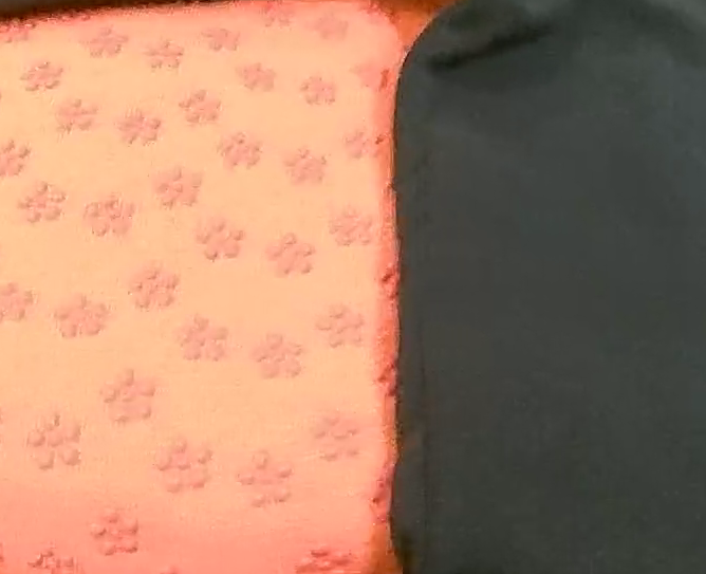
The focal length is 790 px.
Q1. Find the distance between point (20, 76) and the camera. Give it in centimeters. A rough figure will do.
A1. Estimated at 20 cm.

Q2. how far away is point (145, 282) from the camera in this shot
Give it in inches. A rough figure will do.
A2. The camera is 7 in from point (145, 282).

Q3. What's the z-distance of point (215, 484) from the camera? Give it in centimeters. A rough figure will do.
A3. Depth: 16 cm.

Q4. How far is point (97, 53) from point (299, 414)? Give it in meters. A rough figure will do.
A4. Just about 0.12 m.

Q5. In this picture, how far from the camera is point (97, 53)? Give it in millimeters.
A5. Estimated at 215 mm.

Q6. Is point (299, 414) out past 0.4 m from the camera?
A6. no

